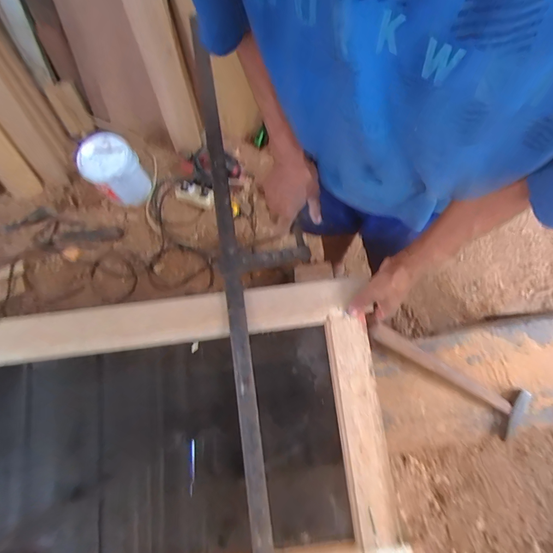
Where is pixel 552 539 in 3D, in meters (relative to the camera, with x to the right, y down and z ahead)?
(0.725, 0.690, 0.810)

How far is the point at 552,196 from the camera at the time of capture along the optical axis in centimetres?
32.3

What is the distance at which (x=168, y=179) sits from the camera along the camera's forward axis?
1.323m

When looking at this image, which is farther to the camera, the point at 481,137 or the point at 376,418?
the point at 376,418

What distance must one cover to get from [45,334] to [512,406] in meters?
0.776

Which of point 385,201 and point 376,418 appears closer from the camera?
point 376,418

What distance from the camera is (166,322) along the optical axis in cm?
57.7

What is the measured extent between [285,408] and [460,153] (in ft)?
1.438

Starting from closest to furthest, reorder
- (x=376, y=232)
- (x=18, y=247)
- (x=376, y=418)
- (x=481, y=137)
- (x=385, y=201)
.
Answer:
(x=481, y=137), (x=376, y=418), (x=385, y=201), (x=376, y=232), (x=18, y=247)

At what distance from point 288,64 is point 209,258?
1036 mm

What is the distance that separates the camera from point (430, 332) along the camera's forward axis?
1.176m

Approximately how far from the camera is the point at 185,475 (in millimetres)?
542

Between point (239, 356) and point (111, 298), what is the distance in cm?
92.6

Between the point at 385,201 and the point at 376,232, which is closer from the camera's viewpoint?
the point at 385,201

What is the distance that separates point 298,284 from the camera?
578 mm

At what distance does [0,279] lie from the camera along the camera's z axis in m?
1.246

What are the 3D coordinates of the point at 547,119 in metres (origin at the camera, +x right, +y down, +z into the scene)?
(0.207, -0.119, 0.245)

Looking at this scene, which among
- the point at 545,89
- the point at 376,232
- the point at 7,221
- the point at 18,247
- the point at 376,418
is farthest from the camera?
the point at 7,221

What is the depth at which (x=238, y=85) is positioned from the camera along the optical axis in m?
1.284

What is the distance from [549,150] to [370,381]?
39.0 cm

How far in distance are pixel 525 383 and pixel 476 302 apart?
72.8cm

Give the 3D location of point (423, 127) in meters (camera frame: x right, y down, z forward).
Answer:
(0.136, -0.136, 0.302)

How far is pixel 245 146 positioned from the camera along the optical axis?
1412mm
